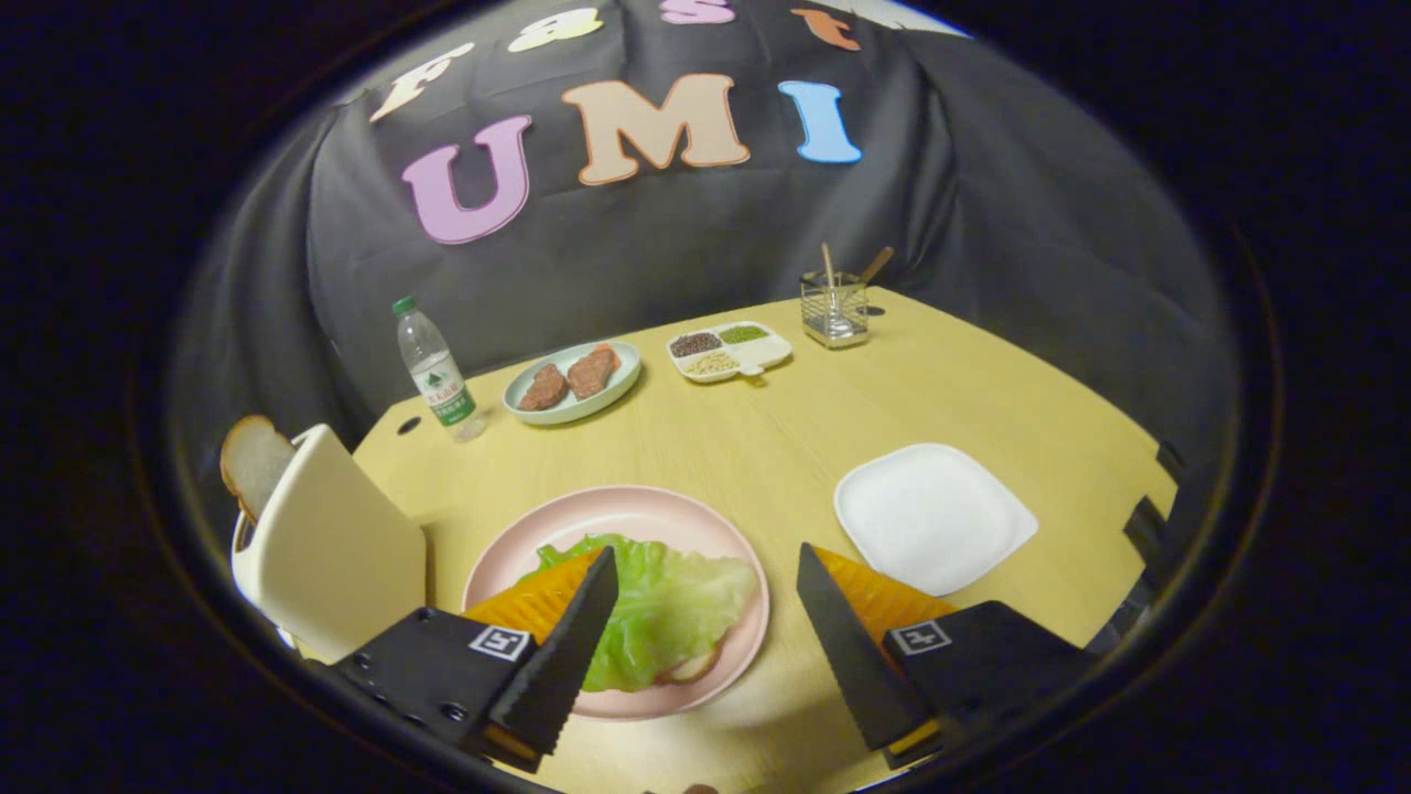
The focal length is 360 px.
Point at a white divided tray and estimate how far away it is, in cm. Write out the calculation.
Location: (756, 354)
Edge pixels: (671, 360), (788, 342)
Size in pixels = √((788 - 671)² + (360 - 342)²) = 118 px
Physical size ≈ 17.2 cm
Depth = focal length × physical size / size in pixels = 360 × 17.2 / 118 = 52.5 cm
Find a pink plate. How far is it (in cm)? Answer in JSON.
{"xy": [648, 514], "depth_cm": 25.6}
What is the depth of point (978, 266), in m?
0.76
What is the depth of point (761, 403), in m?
0.40
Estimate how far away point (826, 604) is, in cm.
10.8
